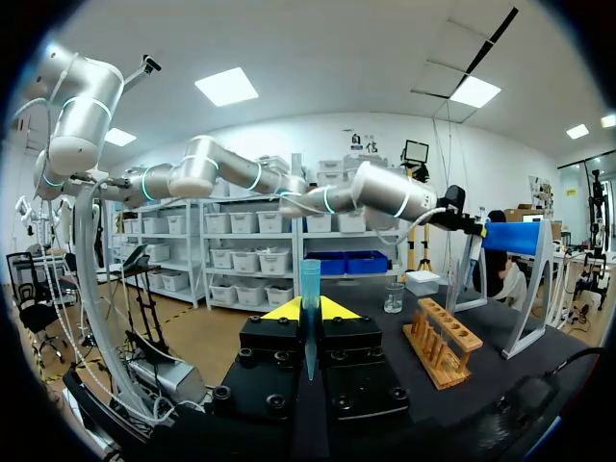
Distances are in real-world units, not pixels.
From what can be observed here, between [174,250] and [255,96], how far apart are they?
2.630 meters

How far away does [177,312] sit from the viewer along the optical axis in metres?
1.964

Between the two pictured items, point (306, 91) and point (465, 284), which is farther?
point (306, 91)

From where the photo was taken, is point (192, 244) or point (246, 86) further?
point (192, 244)

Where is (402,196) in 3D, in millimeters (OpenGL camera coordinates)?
(189, 58, -391)

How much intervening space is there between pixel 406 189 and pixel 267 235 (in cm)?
185.8

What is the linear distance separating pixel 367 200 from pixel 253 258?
6.035 feet

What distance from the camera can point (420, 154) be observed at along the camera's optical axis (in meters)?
1.737

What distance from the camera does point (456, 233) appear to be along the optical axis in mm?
2327

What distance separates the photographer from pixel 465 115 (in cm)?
210.9

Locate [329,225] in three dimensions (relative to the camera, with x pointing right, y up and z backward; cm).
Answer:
(17.9, -0.9, -207.3)

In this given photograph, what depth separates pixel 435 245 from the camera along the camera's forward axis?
237.1 cm

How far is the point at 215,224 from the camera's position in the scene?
2195mm

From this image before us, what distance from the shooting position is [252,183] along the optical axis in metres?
0.629

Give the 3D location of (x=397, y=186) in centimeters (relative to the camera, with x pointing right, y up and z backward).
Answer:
(17.9, 8.0, -39.3)

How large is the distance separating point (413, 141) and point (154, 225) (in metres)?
3.451

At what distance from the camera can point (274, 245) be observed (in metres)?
2.564

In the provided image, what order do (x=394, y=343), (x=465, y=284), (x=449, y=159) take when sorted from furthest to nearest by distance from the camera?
(x=449, y=159)
(x=465, y=284)
(x=394, y=343)

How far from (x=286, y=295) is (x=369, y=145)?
215.3cm

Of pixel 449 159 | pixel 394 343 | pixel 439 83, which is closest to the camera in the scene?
pixel 394 343

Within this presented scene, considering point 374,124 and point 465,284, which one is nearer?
point 465,284

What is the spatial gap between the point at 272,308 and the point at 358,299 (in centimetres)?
166.9

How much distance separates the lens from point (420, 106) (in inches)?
85.36
